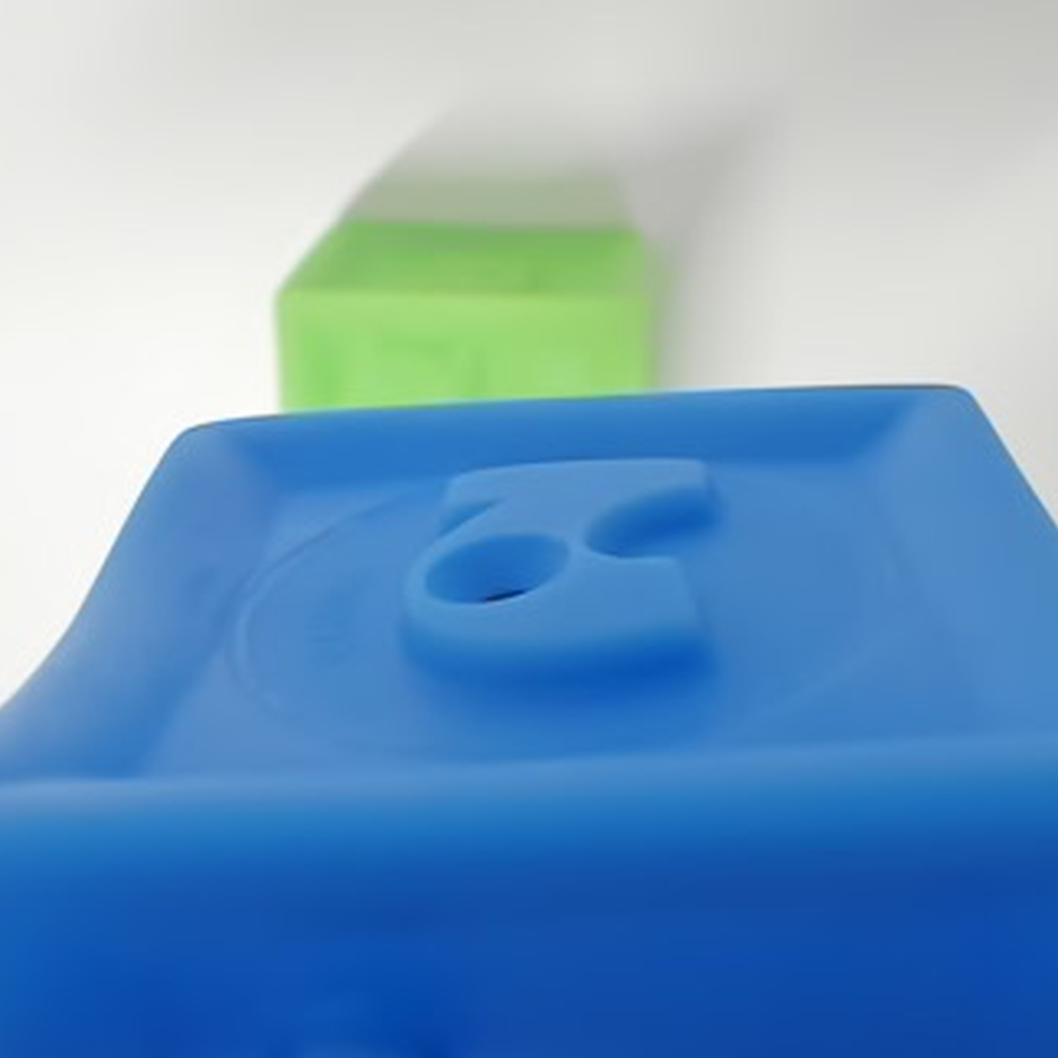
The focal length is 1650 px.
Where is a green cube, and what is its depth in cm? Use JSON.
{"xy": [406, 311], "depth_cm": 24.0}
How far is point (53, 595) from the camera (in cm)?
31.2
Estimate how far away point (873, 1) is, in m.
0.275
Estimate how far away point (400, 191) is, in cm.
28.7
